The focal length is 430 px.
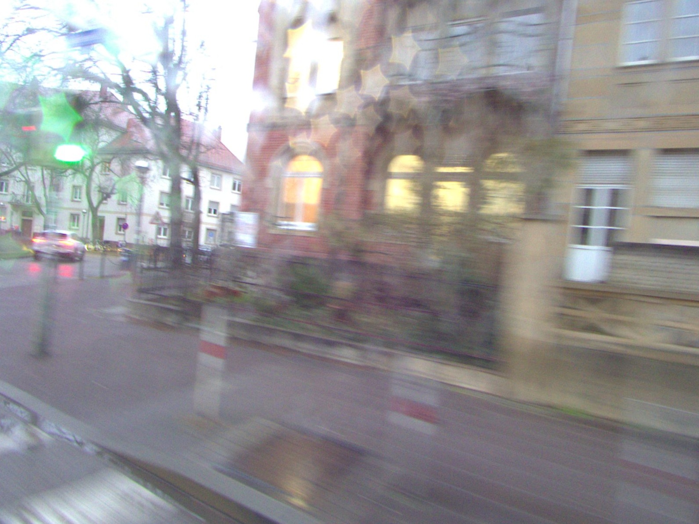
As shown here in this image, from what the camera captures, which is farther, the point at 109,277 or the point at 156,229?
the point at 156,229

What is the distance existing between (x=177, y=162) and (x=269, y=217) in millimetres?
6078

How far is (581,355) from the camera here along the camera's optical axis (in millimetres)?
4730

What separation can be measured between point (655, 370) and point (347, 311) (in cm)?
423

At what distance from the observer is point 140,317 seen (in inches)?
296

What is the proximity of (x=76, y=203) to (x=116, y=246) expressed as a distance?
24.2ft

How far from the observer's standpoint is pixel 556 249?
4.88m

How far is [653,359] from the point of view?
4470mm

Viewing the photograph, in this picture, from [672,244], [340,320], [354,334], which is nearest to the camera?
[354,334]

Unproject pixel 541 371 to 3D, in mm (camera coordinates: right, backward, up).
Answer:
(2115, -4832, -1171)

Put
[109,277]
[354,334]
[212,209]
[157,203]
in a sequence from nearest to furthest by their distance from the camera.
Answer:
[354,334] → [109,277] → [157,203] → [212,209]

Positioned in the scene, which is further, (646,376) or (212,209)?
(212,209)

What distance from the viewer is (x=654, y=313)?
453 cm

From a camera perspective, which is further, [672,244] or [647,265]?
[672,244]

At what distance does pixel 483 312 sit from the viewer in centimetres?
617

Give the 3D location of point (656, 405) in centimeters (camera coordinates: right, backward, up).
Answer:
(308, -444, -139)

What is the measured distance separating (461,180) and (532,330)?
7.05 feet

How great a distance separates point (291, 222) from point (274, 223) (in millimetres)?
534

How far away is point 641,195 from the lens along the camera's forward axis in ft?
31.7

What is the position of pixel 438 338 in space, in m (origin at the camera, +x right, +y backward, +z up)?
(1.23, -6.02, -1.02)

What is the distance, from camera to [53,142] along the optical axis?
17.0ft

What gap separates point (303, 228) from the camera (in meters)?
13.3

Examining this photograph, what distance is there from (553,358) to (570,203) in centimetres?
651
